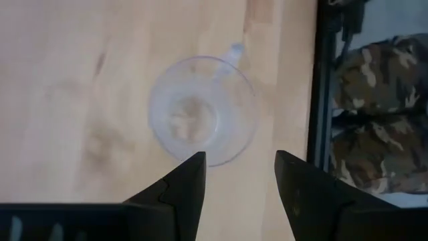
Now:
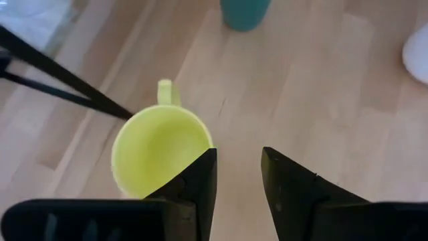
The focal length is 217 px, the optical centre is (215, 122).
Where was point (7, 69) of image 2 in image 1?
out of view
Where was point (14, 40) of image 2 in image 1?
out of view
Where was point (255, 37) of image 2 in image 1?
out of view
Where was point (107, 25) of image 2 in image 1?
out of view
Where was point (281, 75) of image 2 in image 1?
out of view
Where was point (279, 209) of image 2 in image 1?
on the gripper
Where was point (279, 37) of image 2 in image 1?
out of view
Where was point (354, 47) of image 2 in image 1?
out of view
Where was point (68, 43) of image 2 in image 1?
out of view
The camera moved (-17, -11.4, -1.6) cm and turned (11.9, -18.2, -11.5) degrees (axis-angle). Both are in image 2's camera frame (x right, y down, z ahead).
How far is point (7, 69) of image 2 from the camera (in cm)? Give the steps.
In image 1: out of view, so can't triangulate
Estimated depth ≈ 30.5 cm
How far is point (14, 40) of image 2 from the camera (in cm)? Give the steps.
In image 1: out of view, so can't triangulate
Estimated depth ≈ 12.1 cm
